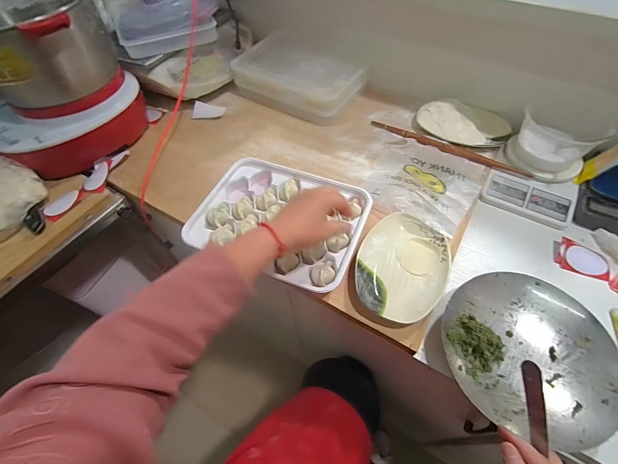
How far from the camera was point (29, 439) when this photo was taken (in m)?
0.225

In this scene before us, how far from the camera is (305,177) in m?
0.605

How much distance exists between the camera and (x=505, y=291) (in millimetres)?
475

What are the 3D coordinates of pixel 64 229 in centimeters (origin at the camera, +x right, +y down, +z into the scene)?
(-46.6, -0.4, 60.8)

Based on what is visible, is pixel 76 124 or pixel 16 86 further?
pixel 76 124

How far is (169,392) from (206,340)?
5.8 centimetres

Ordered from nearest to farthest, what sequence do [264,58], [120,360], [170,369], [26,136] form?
[120,360] < [170,369] < [26,136] < [264,58]

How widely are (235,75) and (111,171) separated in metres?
0.371

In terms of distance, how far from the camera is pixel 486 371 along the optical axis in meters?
0.424

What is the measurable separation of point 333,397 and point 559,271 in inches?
17.74

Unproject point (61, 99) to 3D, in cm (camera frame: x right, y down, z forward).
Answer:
(-46.3, -24.9, 59.8)

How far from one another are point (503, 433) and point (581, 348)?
0.666 feet

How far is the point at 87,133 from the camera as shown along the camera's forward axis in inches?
24.89

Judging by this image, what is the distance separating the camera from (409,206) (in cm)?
54.5

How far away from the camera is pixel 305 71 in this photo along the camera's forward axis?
74.2cm

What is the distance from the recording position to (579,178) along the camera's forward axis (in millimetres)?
595

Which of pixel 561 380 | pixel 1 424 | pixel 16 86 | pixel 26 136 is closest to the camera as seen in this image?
pixel 1 424

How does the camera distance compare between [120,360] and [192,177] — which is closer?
[120,360]

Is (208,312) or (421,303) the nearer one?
(208,312)

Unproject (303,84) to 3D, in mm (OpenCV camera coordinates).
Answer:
(-11, -339, 715)

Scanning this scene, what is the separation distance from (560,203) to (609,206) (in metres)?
0.078

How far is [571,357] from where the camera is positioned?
1.388 ft

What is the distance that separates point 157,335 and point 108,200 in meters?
0.454
